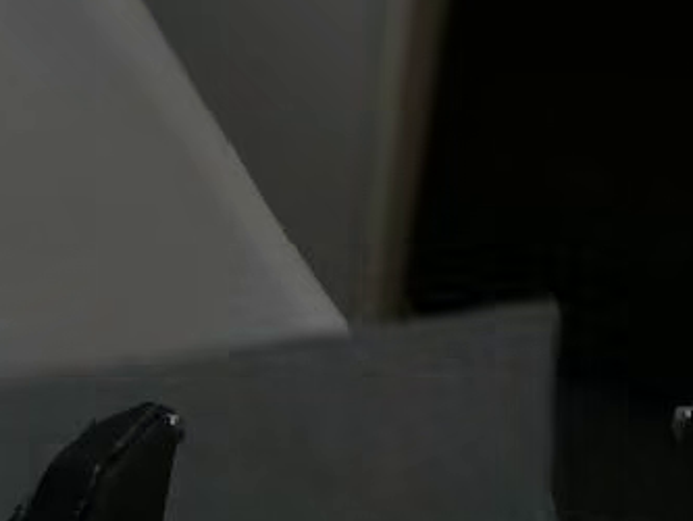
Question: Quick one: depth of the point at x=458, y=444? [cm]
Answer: 30.4 centimeters

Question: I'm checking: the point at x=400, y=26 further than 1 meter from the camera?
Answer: no

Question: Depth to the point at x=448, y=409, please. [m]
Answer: 0.312 meters

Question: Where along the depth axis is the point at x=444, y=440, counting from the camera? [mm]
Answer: 305 millimeters

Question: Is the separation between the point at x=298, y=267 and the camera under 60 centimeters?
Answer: yes

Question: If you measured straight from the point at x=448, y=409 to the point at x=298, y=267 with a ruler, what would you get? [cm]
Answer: 11.4 centimeters

